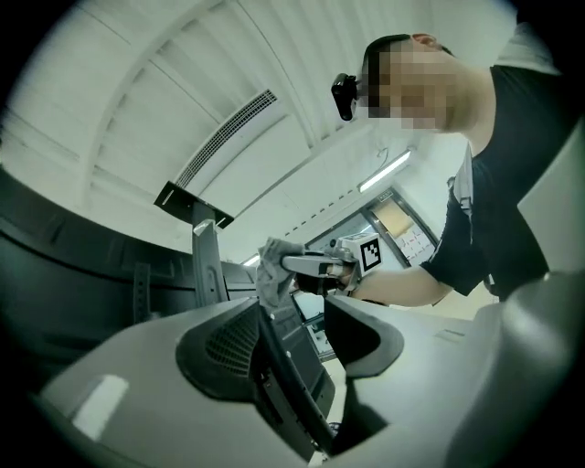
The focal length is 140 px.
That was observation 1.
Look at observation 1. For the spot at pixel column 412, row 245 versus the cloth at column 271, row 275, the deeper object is the spot at pixel column 412, row 245.
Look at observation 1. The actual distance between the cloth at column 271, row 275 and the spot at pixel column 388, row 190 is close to 3.70m.
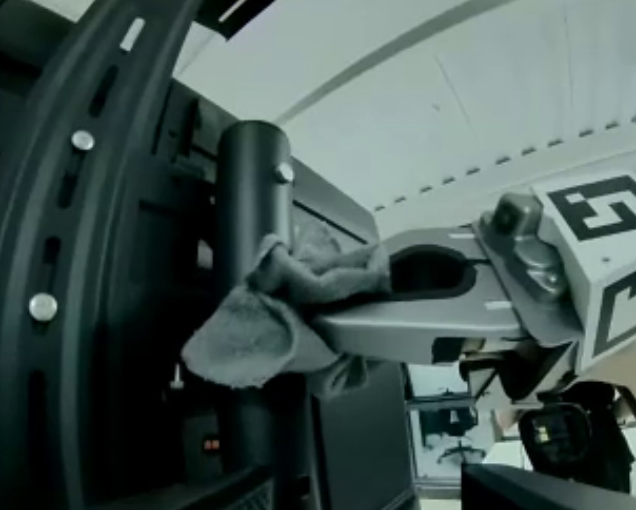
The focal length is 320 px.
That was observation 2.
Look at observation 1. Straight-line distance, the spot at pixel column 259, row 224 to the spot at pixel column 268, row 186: 1.14m.
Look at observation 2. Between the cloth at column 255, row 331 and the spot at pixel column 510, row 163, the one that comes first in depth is the cloth at column 255, row 331.
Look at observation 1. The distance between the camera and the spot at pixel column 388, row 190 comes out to 2.85m.
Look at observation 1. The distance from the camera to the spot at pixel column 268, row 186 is 1.46m.
